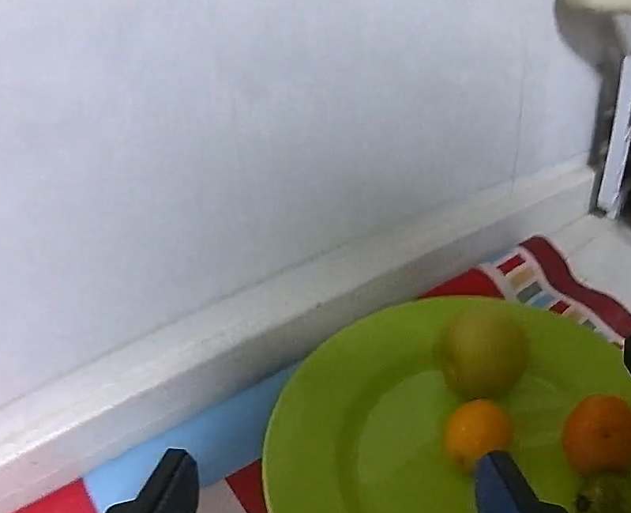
Out of the small dark green fruit near (605, 498) and the yellow-green round fruit near (483, 349), closest to the camera is the small dark green fruit.
The distance from the camera to the surface at (407, 239) is 12.3 inches.
Checking the surface at (286, 191) against the surface at (341, 255), the farther from the camera turns out to be the surface at (341, 255).
A straight line from the small dark green fruit near (605, 498) to the yellow-green round fruit near (483, 349) would be 3.8 inches long.
In terms of distance to the camera, between the surface at (339, 487) and the surface at (304, 357) the larger belongs to the surface at (304, 357).
